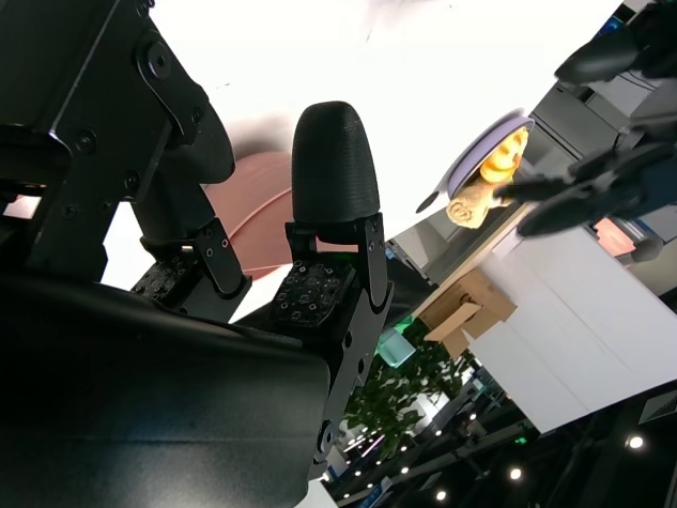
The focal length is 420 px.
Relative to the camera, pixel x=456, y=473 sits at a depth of 4.27 m.
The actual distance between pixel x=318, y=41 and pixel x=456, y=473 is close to 4.81 m.
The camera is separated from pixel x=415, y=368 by 4.07 m.
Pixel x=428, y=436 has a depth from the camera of 4.39 m.
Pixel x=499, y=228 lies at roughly 1.77 m from the camera.
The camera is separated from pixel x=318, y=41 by 0.28 m.
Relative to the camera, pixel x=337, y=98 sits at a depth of 0.35 m.
